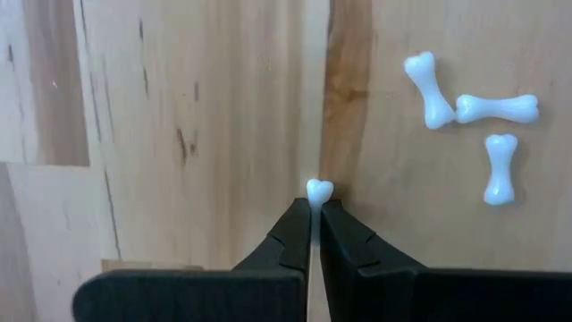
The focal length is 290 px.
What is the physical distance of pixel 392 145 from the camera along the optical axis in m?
0.098

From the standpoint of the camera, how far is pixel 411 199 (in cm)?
10.2

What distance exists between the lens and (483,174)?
98 millimetres

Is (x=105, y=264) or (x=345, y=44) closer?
(x=345, y=44)

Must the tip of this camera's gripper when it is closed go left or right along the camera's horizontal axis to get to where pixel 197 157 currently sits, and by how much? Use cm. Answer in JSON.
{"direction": "left", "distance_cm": 4.2}

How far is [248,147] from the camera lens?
0.101 meters

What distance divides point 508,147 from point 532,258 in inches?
1.73

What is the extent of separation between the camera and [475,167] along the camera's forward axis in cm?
9.8

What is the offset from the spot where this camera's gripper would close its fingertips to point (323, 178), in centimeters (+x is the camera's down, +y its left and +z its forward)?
(-1.4, -0.3, -0.7)

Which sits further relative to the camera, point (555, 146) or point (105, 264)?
point (105, 264)

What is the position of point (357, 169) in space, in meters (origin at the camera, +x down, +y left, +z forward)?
(0.002, -0.024, 0.101)

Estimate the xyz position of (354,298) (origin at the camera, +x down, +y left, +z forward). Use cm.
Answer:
(2.8, -1.4, 6.1)

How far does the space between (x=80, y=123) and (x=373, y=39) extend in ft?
0.346

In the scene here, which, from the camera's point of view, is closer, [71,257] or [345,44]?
[345,44]

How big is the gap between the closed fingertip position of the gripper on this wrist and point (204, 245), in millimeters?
44

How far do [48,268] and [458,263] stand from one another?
16.2 cm

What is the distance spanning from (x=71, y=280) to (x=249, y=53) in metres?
0.117

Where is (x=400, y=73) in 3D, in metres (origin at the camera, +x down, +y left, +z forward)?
(-0.029, -0.036, 0.093)

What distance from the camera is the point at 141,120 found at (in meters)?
0.102

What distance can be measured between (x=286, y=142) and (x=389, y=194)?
40mm

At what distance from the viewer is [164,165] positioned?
10.5cm

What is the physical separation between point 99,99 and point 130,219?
45mm

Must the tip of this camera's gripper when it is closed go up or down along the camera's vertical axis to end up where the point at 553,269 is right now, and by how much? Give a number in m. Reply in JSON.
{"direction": "down", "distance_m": 0.019}

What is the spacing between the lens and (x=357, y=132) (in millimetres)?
98

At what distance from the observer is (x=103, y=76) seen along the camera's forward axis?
9.9cm
